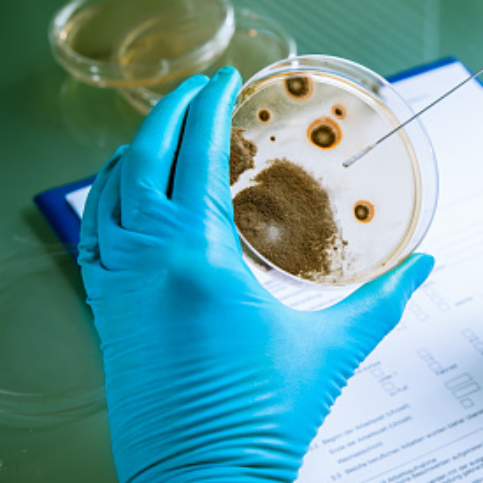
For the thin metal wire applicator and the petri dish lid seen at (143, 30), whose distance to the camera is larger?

The petri dish lid

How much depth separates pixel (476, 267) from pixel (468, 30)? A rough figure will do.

138 millimetres

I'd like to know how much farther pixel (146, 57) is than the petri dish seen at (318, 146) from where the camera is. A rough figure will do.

173 millimetres

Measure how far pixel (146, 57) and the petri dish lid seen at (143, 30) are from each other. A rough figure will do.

25 millimetres

